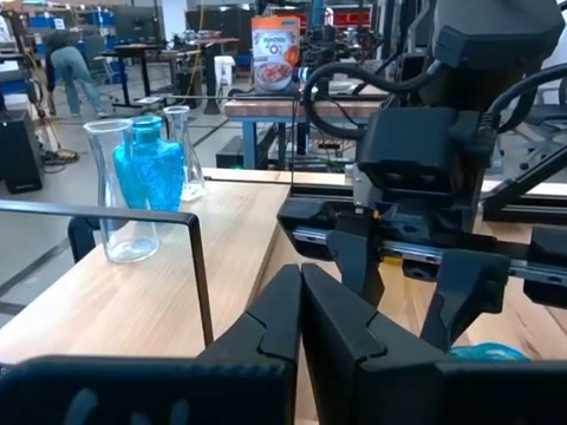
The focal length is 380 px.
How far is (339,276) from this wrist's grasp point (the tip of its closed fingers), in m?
0.355

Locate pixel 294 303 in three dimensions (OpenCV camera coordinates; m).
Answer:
(0.002, 0.019, 0.077)

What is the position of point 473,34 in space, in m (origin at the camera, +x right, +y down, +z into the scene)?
(0.094, -0.088, 0.193)

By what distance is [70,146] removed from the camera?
3.982 m

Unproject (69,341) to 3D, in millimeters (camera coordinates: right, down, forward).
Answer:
(-175, 105, 301)

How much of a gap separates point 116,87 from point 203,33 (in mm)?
1418

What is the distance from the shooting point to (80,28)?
4829 mm

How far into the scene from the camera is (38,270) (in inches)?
78.97

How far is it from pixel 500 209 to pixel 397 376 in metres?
0.619

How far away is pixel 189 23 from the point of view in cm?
508.5

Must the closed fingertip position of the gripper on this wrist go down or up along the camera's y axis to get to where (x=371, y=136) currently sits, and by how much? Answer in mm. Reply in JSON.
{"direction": "up", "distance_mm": 61}

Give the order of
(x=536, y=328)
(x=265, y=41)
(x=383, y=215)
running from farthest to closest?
(x=265, y=41) > (x=536, y=328) > (x=383, y=215)

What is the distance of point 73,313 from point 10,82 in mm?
5299

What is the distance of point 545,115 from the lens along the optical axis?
3.229 meters

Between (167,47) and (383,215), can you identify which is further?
(167,47)

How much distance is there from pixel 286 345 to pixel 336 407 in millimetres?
20

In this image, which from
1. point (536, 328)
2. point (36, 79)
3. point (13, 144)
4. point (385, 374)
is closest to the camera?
point (385, 374)

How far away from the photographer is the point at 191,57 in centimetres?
519.9

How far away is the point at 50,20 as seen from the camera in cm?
477.8

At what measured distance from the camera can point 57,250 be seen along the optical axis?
2199mm

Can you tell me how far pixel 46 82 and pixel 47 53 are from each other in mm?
344

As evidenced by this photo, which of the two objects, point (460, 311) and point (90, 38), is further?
point (90, 38)

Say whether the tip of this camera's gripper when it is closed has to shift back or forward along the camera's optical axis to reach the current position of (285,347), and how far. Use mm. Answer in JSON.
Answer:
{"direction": "back", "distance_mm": 49}

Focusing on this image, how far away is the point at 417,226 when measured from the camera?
0.226m

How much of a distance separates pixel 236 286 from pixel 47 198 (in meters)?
3.076

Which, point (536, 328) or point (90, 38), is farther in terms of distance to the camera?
point (90, 38)

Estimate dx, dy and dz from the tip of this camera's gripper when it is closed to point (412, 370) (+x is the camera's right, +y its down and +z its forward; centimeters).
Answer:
(0.9, -0.2, -6.6)
